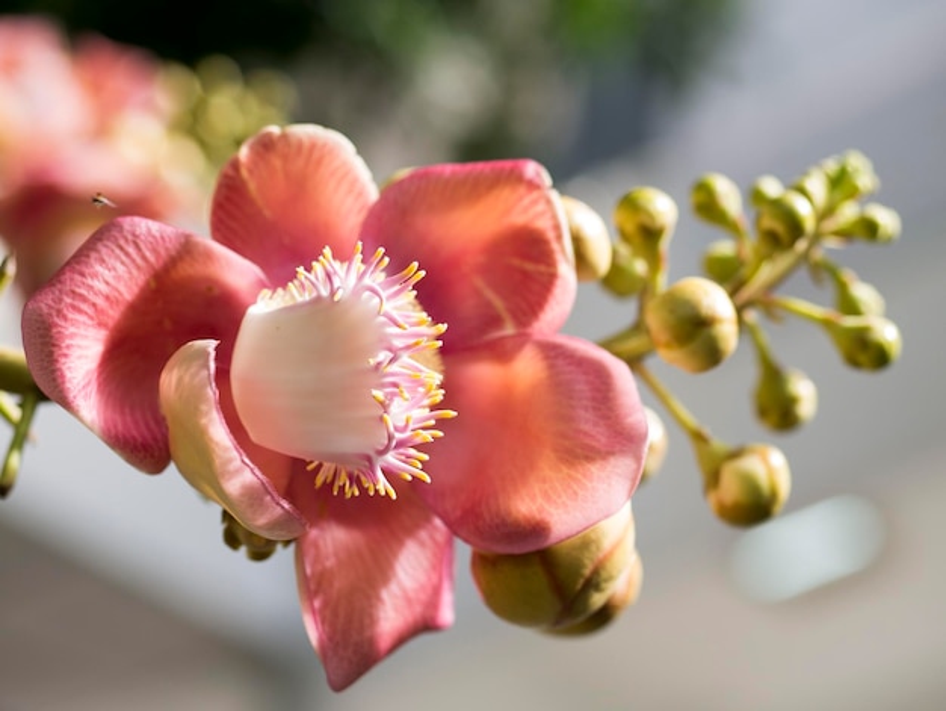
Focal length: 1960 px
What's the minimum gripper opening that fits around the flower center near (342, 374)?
3.8 cm
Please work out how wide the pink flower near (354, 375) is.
10.0 cm
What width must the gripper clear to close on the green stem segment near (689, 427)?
0.3 cm
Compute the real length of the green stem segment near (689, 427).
2.7 cm
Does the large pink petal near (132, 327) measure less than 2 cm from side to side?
nope
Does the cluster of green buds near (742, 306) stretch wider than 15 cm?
nope
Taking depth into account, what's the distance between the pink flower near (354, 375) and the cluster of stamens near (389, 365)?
0.6 cm
